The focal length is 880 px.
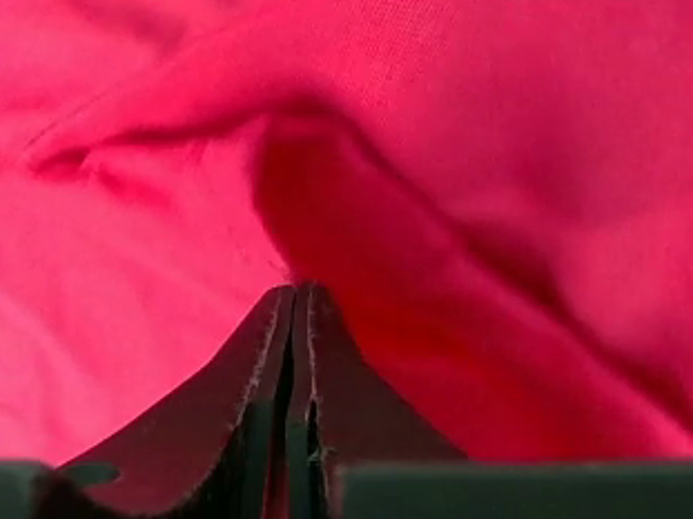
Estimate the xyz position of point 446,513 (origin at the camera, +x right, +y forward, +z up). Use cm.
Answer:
(0.4, 3.3, -0.9)

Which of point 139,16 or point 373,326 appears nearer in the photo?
point 139,16

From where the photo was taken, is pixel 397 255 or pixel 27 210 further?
pixel 27 210

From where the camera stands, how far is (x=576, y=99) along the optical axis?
146 millimetres

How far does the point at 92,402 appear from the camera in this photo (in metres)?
0.267

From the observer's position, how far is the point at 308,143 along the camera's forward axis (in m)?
0.171

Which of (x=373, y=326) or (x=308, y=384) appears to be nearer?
(x=308, y=384)

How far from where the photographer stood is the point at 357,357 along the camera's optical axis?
0.109 metres

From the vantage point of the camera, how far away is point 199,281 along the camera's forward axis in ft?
0.690

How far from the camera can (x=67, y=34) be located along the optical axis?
0.152m

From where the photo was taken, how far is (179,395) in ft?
0.316

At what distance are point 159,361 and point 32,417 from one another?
7.1 cm

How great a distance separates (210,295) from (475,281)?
68mm

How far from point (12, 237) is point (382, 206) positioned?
0.349 feet

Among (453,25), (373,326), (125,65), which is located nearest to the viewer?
(453,25)

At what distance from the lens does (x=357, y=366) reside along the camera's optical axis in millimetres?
105

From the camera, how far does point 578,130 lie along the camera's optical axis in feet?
0.494

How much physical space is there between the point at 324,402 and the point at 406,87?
0.242ft

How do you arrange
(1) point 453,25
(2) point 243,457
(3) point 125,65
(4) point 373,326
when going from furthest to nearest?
(4) point 373,326 → (3) point 125,65 → (1) point 453,25 → (2) point 243,457

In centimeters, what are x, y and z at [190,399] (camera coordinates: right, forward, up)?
(-1.7, 9.4, -1.5)

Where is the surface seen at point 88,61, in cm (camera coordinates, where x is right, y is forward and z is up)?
(-4.9, 16.3, 3.7)

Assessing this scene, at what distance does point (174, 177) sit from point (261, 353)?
0.083 metres

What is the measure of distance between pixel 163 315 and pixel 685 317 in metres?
0.126
